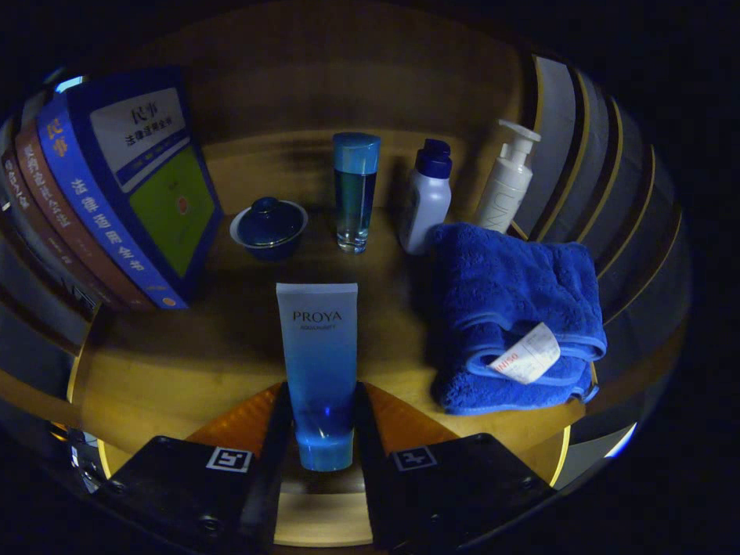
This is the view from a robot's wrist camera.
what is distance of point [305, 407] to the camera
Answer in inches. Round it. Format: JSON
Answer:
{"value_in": 4}
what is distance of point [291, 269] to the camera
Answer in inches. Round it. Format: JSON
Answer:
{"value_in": 10}
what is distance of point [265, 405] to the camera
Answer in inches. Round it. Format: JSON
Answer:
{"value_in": 4}
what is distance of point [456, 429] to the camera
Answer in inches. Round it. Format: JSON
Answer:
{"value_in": 6}
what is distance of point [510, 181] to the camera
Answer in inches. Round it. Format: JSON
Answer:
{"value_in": 8}
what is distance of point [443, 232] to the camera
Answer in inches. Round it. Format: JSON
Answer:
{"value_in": 9}
